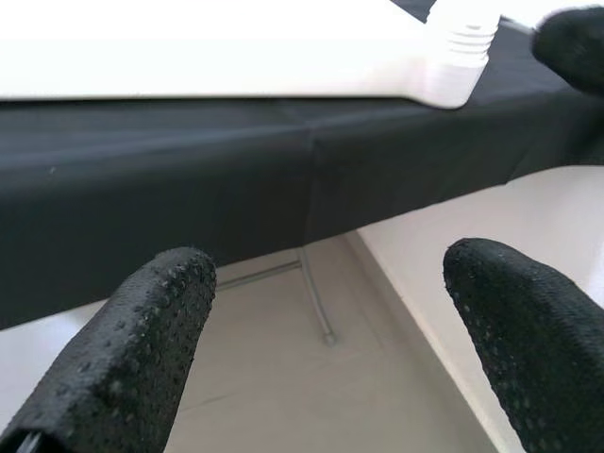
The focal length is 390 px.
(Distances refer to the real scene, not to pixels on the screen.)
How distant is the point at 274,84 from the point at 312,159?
0.058m

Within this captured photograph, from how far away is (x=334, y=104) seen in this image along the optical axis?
0.936 ft

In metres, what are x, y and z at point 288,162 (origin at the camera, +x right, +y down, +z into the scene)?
(-0.012, -0.043, 0.260)

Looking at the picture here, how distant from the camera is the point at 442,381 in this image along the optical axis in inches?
32.32

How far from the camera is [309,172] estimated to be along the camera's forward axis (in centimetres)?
27.3

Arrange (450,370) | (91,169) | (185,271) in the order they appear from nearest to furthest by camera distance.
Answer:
(185,271)
(91,169)
(450,370)

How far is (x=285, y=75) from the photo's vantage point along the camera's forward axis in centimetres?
26.4

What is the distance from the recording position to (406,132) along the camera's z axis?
30.1 centimetres

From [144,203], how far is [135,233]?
0.022 metres

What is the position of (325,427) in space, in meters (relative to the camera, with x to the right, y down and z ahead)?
(0.040, 0.415, 0.789)

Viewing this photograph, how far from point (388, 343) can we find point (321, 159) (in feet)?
2.435

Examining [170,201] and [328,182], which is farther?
[328,182]

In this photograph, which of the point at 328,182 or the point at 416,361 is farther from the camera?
the point at 416,361

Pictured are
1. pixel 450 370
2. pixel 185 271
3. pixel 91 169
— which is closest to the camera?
pixel 185 271

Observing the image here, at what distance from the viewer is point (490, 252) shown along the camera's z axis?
8.5 cm

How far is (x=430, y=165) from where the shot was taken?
0.337 metres

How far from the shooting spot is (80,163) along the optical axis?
20.6 centimetres

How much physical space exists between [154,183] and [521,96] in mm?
324

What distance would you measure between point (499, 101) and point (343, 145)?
6.56 inches

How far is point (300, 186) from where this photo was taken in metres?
0.277

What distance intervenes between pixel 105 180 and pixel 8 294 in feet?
0.288

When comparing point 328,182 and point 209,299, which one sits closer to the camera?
point 209,299

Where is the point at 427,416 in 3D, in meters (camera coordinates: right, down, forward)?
(0.262, 0.408, 0.820)
